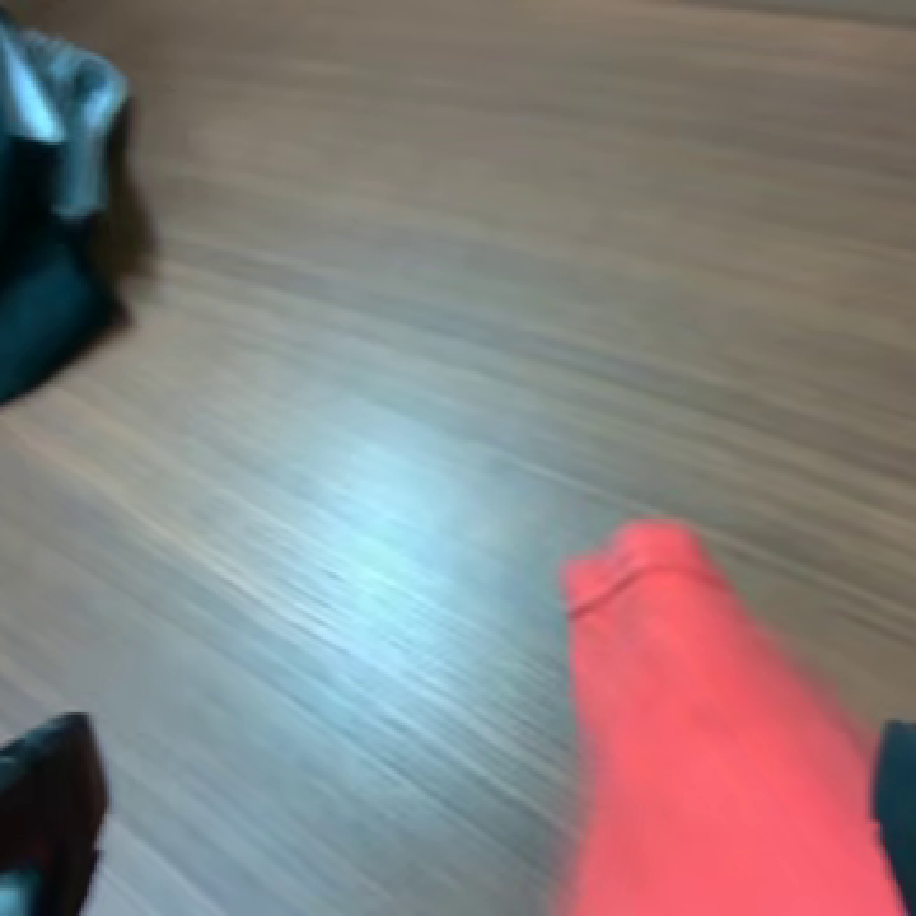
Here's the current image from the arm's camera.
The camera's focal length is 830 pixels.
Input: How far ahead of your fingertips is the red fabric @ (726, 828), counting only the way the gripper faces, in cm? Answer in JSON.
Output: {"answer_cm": 9.8}
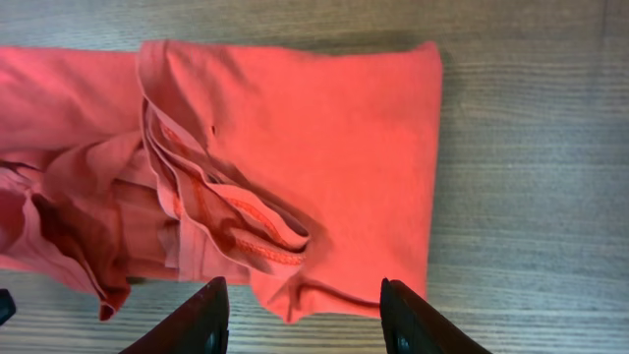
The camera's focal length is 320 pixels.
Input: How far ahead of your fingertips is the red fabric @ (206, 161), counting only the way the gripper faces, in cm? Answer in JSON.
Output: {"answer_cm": 9.6}
